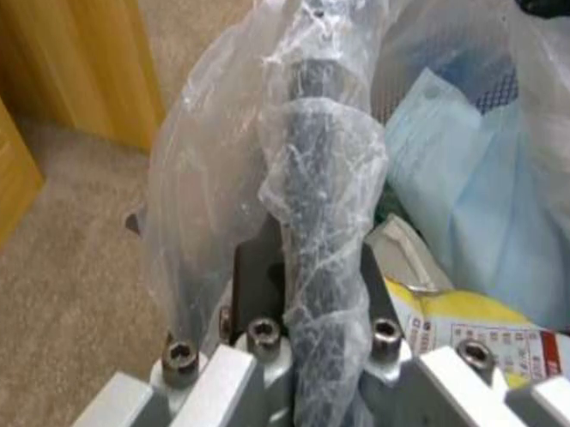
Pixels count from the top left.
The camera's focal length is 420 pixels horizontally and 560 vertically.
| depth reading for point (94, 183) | 55.6 centimetres |
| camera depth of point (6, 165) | 50.4 centimetres |
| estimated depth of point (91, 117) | 58.1 centimetres |
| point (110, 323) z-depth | 44.9 centimetres |
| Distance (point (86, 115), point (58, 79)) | 4.9 centimetres |
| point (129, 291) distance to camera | 46.8 centimetres |
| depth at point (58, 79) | 55.5 centimetres |
